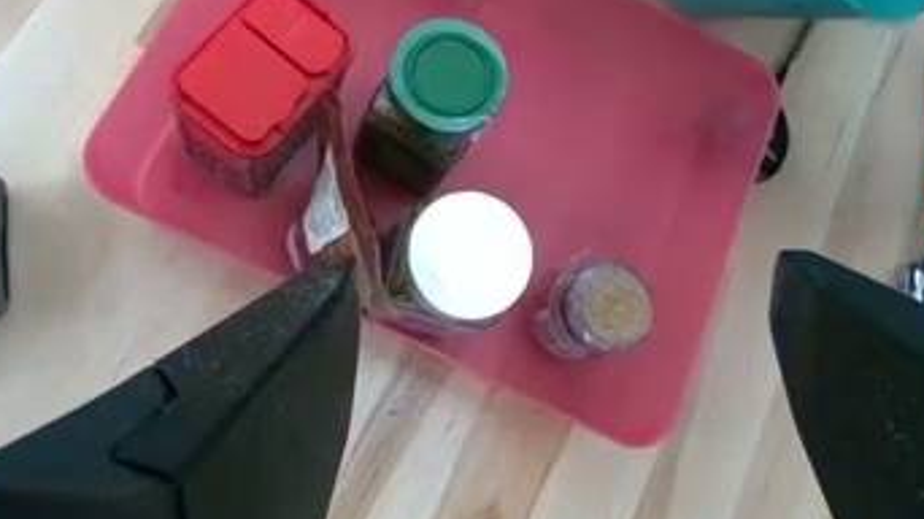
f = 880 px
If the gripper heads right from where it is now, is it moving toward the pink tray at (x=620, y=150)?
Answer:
yes
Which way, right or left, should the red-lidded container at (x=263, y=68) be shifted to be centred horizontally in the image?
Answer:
right
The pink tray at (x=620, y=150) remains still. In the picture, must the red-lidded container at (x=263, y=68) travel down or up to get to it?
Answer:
down
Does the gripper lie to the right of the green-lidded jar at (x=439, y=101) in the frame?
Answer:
yes
